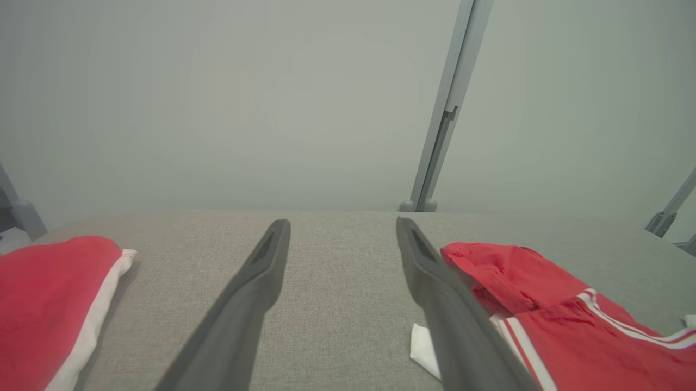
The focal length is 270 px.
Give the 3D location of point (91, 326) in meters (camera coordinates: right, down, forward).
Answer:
(-0.201, 0.094, 0.199)

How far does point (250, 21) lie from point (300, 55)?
0.343ft

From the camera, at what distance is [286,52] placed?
530 millimetres

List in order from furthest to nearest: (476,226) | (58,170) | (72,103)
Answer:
(58,170), (72,103), (476,226)

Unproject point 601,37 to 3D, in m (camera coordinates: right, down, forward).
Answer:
(0.607, -0.405, 0.604)

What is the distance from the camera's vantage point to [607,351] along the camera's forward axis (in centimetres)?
19.9

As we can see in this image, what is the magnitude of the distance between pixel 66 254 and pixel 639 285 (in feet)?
2.175

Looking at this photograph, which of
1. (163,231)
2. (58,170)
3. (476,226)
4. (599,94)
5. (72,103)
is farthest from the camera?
(599,94)

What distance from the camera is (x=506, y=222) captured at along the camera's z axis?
0.463 meters

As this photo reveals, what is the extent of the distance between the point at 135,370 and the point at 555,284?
1.217 ft

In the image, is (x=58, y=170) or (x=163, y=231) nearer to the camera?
(x=163, y=231)

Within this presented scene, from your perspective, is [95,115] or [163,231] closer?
[163,231]

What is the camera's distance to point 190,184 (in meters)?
0.632

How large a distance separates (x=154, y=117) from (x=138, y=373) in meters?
0.534

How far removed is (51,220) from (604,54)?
4.626 feet

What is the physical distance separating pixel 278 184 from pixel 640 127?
3.453 ft

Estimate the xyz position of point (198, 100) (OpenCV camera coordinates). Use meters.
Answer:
(-0.308, -0.220, 0.545)

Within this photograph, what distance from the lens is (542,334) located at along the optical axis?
214 millimetres

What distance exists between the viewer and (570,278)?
269 millimetres

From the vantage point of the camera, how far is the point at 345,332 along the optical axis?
0.236 m

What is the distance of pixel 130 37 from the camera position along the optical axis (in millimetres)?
469

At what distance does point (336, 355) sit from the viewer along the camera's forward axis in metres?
0.217
